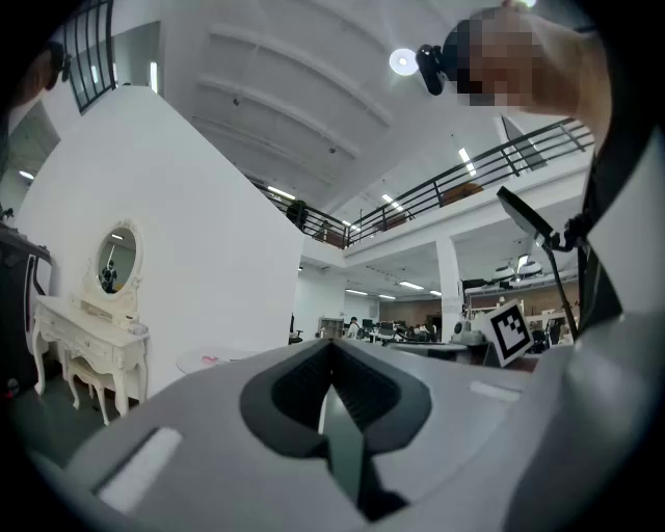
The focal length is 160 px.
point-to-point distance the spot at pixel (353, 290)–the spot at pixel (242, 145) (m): 6.34
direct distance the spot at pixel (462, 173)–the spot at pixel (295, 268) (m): 3.84
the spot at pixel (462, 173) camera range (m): 2.47
